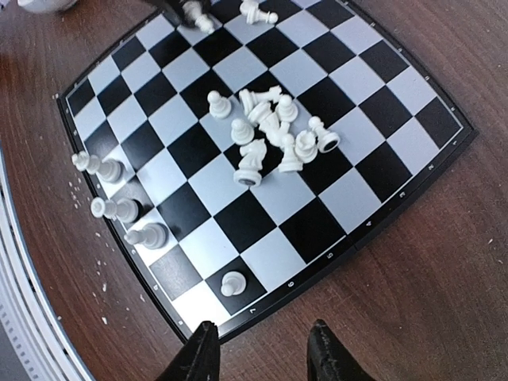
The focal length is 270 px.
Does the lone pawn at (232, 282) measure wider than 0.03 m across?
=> nope
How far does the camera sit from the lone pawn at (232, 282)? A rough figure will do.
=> 0.16 m
